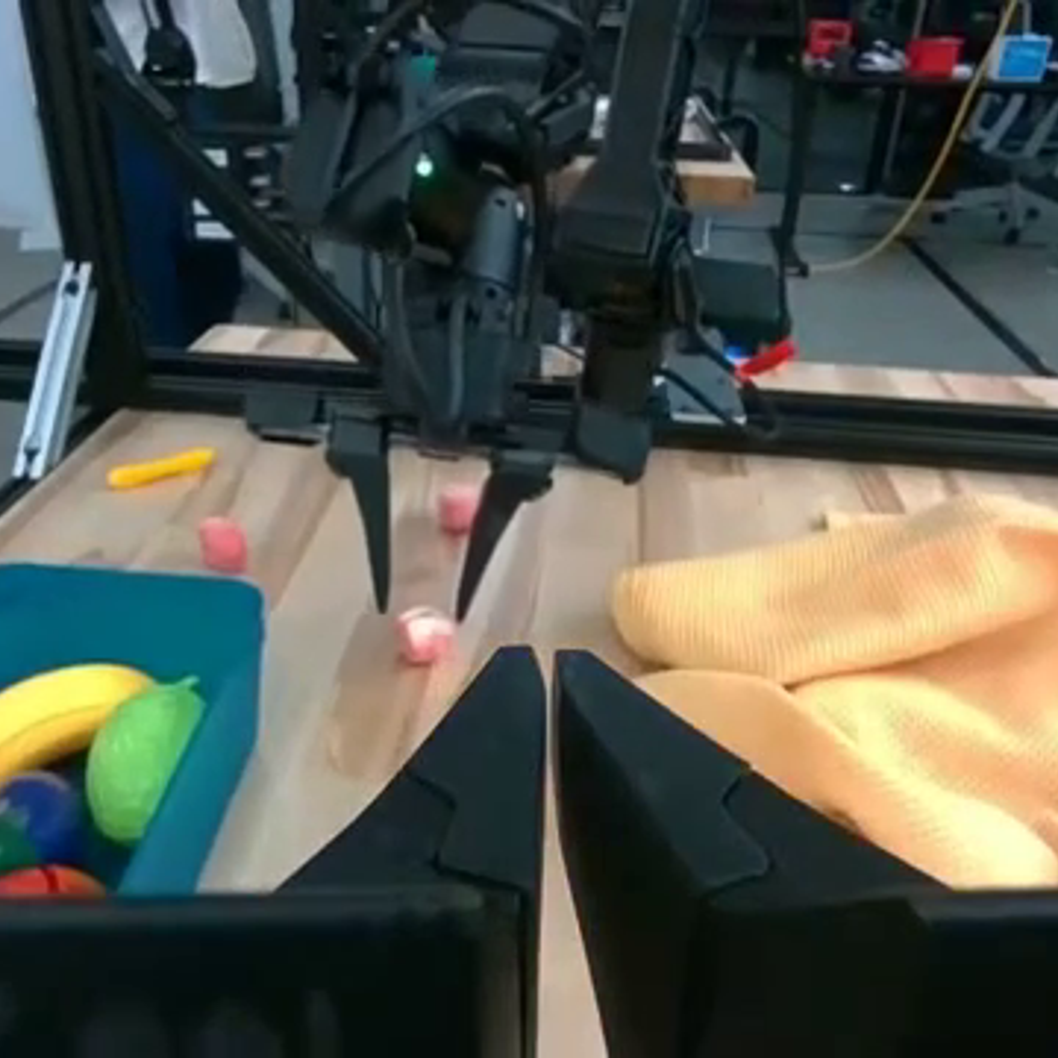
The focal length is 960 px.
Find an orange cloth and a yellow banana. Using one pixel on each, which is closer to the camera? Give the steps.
Orange cloth: pixel (1000, 674), depth ≈ 41.0 cm
Yellow banana: pixel (33, 724), depth ≈ 35.9 cm
Compare the depths: 35.9 < 41.0
Closer: yellow banana
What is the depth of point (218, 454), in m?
0.637
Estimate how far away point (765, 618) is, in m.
0.430
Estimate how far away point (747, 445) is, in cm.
64.8
